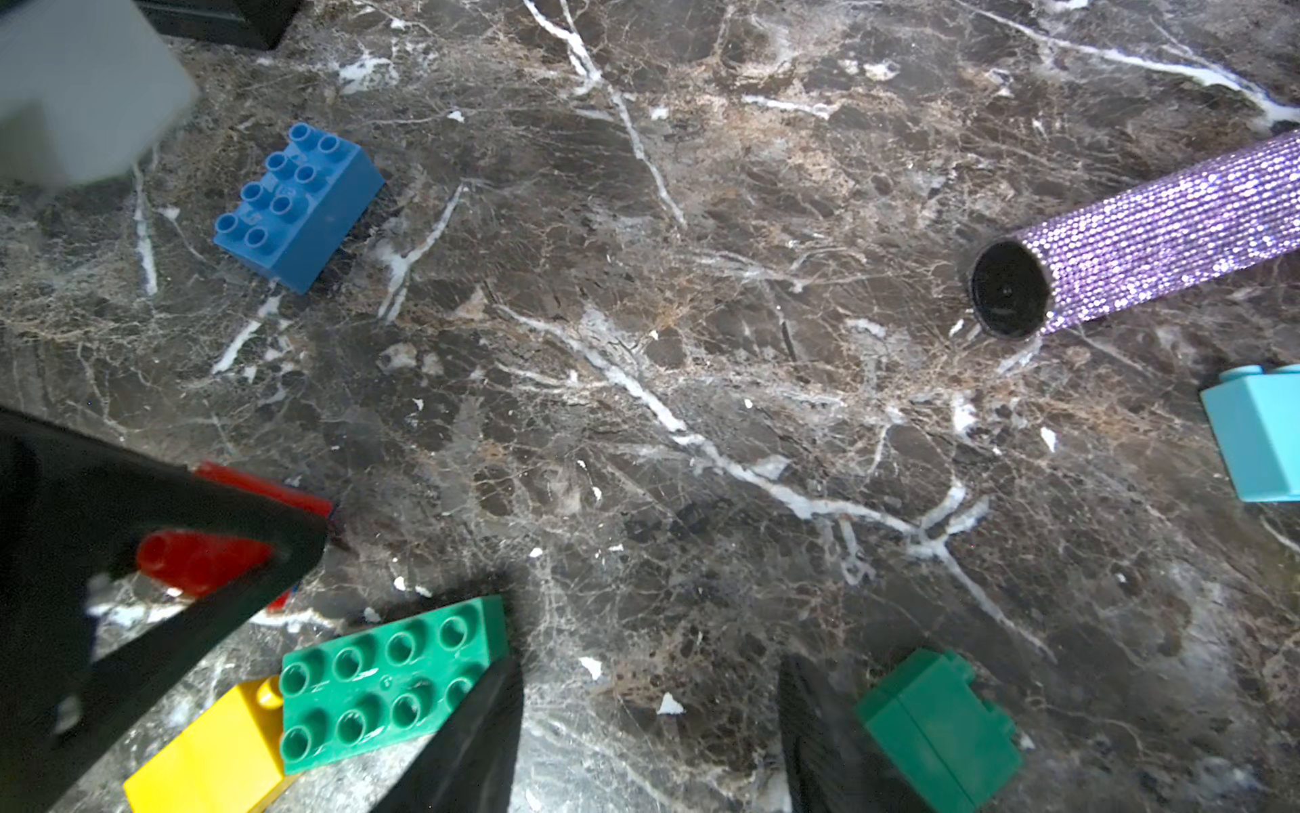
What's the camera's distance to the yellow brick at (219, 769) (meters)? Approximately 0.141 meters
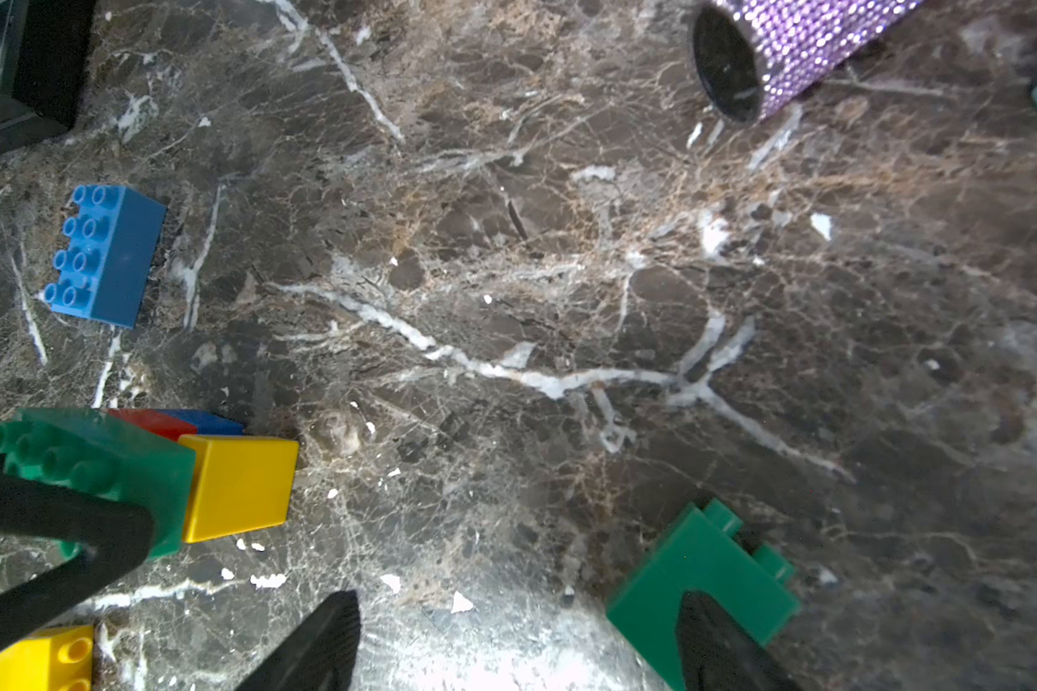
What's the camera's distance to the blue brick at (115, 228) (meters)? Approximately 0.202 meters
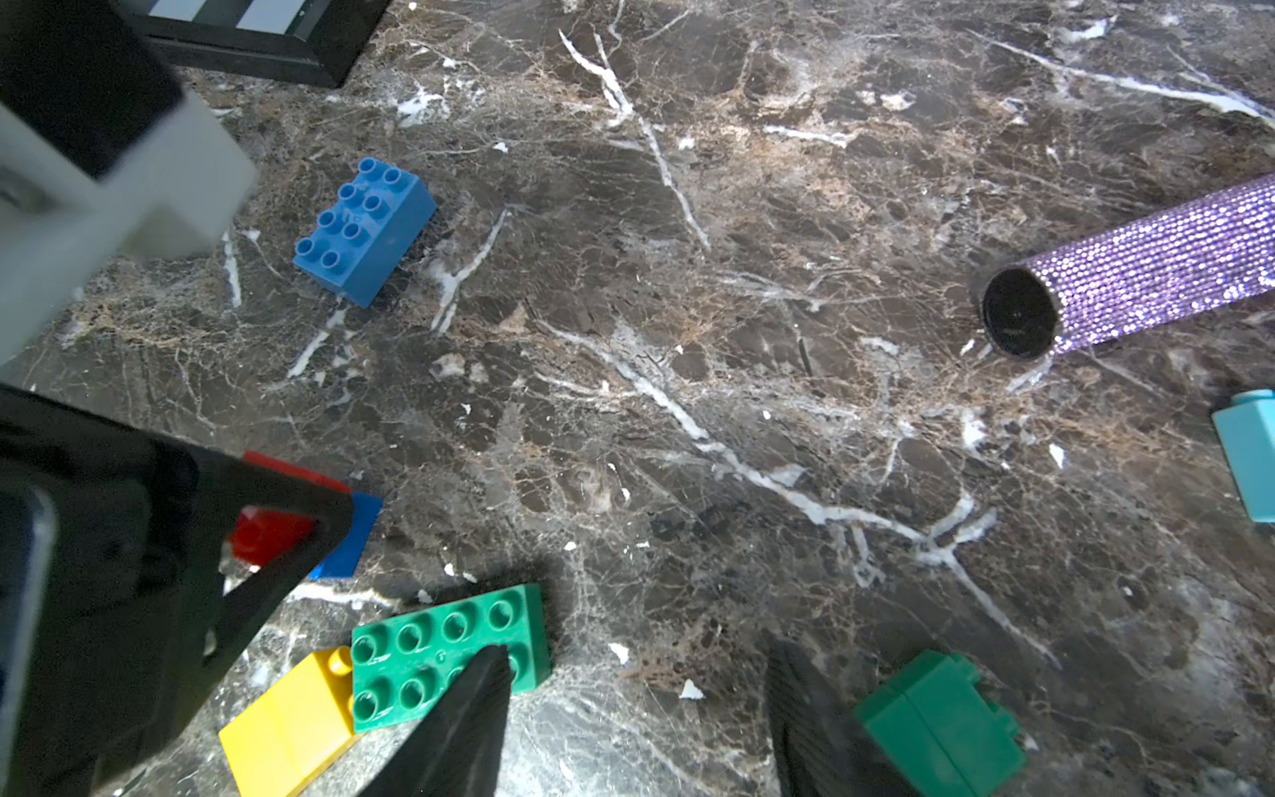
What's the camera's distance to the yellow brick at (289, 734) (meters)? Approximately 0.158 meters
